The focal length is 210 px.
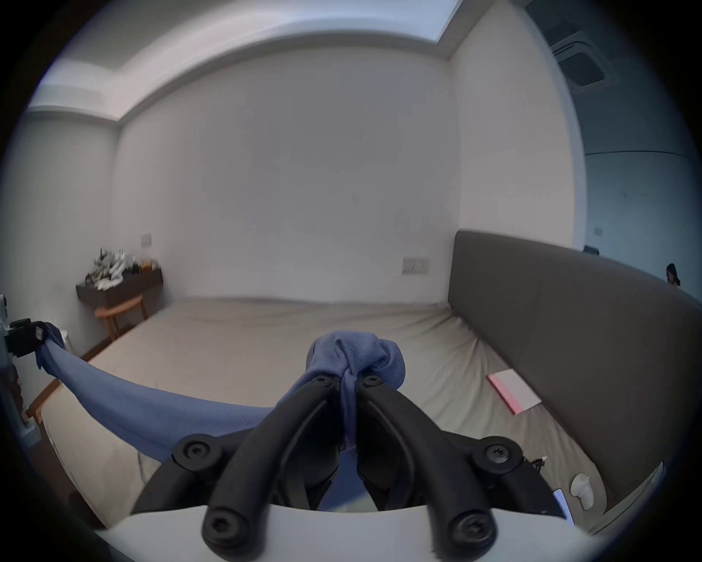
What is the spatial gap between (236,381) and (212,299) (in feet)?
3.10

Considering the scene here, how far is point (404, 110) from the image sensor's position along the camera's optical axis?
3.310 feet

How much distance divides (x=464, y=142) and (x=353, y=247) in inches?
40.42

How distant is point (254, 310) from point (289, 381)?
0.68 m

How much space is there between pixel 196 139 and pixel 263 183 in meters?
0.74

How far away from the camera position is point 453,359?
0.77 meters

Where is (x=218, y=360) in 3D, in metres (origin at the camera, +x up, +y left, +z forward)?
(-0.332, 0.555, 0.714)

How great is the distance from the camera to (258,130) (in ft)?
3.39

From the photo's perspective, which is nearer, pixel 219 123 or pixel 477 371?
pixel 477 371

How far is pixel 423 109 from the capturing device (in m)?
1.00

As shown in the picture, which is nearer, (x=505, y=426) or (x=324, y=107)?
(x=505, y=426)

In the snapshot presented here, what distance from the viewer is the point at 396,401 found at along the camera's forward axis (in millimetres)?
74

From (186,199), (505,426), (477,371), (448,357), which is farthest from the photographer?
(186,199)

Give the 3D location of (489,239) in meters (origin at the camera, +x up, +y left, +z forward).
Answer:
(0.199, -0.665, 0.842)

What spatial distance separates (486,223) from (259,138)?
57.74 inches

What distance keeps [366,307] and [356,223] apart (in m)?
0.52

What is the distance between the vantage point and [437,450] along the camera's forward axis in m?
0.04

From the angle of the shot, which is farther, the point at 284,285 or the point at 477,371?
the point at 284,285

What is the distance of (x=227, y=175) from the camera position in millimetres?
1111

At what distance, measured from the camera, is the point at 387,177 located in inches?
45.18

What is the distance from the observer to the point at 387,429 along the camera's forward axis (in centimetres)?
6.2

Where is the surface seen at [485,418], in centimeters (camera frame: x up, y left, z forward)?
(-42.0, -40.9, 45.6)

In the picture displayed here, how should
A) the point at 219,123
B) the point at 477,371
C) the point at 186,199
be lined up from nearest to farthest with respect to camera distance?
the point at 477,371 < the point at 219,123 < the point at 186,199
